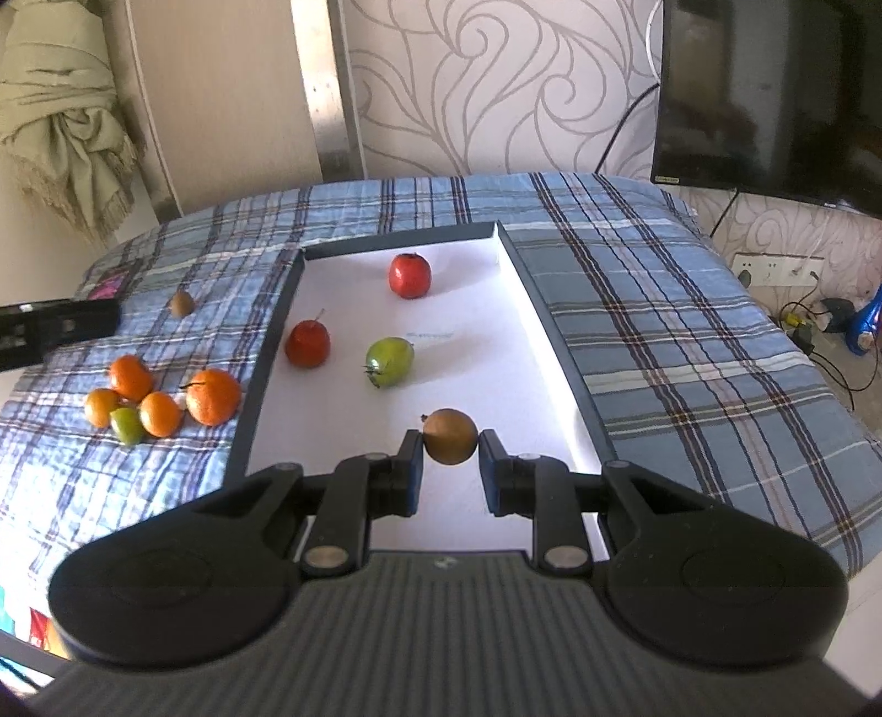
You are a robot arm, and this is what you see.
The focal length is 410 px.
Query: If the robot clears objects from left to right in the image, which does it pick first, the bigger orange at column 213, row 391 or the brown round fruit at column 448, row 432? Answer in JSON.
Result: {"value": "the bigger orange"}
Query: Which of the small green fruit at column 390, row 357 or the brown round fruit at column 448, row 432 would a ball rolled straight from the camera at constant speed take longer to hit, if aimed at each in turn? Answer in JSON.
Result: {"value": "the small green fruit"}
Query: Would pushing the bigger orange at column 213, row 391 toward the brown round fruit at column 448, row 432 send it rightward in this image? Answer in JSON.
Result: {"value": "yes"}
Query: If a depth cutoff kept only the closer of the red apple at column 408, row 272 and the brown round fruit at column 448, row 432, would the red apple be cut out? Answer in JSON.
Result: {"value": "yes"}
